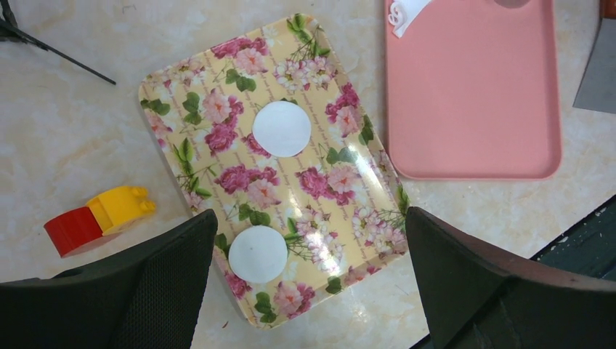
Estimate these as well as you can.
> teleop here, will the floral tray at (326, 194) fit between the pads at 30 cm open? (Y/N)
Y
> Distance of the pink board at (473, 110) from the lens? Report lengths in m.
0.383 m
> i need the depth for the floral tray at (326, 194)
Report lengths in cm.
35.2 cm
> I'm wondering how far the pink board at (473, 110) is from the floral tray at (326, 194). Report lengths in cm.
21.1 cm
